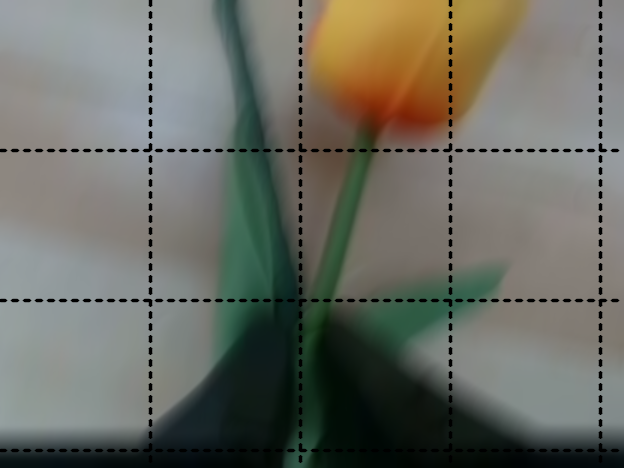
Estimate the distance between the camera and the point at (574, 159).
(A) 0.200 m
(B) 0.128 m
B
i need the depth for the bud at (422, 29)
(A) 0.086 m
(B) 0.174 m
A
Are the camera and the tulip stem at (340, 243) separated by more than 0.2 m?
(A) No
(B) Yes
A
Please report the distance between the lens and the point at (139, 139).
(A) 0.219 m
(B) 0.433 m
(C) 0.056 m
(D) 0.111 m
D
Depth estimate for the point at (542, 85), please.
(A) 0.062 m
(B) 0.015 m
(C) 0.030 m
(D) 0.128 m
D
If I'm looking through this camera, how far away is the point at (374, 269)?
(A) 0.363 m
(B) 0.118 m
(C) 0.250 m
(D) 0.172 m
B
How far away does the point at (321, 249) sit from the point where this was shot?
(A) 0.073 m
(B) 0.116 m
B
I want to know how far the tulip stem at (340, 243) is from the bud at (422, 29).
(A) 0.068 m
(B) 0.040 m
B
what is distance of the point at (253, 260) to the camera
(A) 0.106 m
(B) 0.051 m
A
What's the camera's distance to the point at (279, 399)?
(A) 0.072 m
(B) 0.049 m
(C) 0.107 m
A
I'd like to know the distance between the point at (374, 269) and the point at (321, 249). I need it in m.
0.013 m
